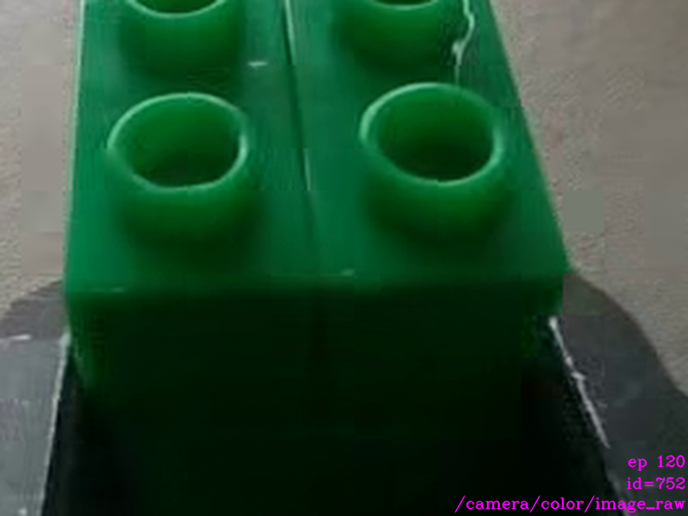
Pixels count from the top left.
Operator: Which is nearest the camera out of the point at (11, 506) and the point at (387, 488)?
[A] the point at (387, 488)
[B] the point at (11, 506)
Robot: B
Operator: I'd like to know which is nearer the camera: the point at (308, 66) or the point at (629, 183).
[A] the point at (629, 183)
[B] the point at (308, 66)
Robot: B
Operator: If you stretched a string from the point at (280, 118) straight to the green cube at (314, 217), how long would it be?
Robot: 1.0 centimetres
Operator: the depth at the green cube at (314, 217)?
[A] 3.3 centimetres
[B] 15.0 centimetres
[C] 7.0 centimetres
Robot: C
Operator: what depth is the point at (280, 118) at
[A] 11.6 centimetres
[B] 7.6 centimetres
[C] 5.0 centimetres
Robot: B
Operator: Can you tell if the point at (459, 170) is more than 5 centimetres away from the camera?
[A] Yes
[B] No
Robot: A
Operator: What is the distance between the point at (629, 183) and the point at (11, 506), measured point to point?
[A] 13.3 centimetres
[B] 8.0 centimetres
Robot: B
